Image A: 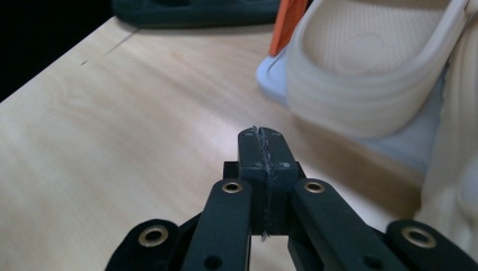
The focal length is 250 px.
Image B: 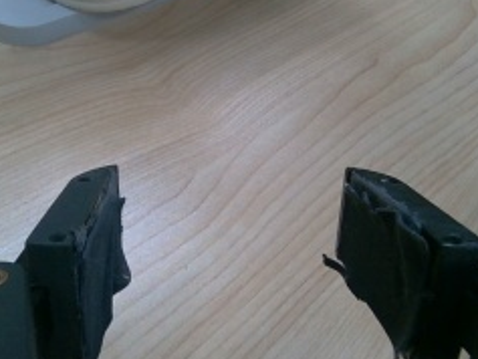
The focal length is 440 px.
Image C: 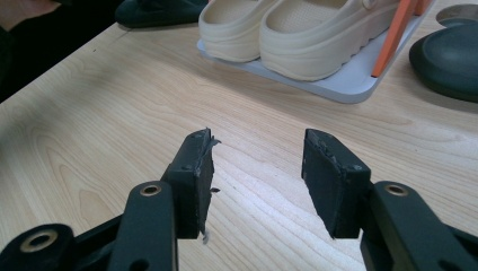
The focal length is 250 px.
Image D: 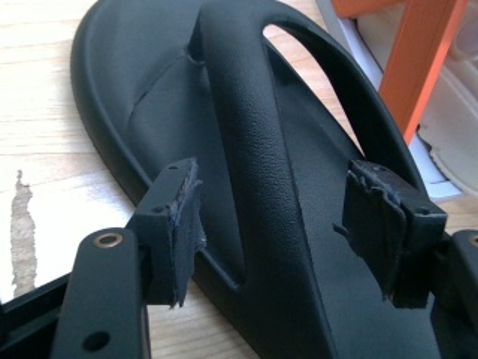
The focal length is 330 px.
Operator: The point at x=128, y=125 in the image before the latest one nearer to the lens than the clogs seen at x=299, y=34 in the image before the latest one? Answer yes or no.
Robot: no
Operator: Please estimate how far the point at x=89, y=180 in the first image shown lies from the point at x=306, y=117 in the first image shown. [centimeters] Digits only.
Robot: 18.3
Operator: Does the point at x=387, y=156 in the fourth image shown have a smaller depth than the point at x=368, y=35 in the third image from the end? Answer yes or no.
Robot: yes
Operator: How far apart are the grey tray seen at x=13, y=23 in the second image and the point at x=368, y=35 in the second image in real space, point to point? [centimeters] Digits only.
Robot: 21.3
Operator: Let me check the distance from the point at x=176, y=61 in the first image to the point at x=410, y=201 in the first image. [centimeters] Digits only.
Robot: 23.7
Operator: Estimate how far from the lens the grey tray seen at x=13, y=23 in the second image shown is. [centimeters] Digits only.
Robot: 18.5
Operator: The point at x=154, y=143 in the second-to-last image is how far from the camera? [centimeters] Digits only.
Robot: 26.8
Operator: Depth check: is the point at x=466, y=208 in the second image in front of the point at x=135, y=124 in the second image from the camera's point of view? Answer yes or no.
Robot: no
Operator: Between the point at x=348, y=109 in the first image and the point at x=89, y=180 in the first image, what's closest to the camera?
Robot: point at x=348, y=109 in the first image
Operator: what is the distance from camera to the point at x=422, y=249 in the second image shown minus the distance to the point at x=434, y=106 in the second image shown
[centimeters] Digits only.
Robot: -20.9
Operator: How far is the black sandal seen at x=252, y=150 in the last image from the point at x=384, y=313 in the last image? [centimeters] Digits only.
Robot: 12.3
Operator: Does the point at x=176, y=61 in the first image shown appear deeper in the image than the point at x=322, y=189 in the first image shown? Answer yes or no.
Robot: yes
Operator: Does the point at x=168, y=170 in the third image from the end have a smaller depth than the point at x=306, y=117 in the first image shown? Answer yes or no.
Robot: no
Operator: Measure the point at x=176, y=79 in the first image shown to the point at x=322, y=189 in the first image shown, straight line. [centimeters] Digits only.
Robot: 20.9
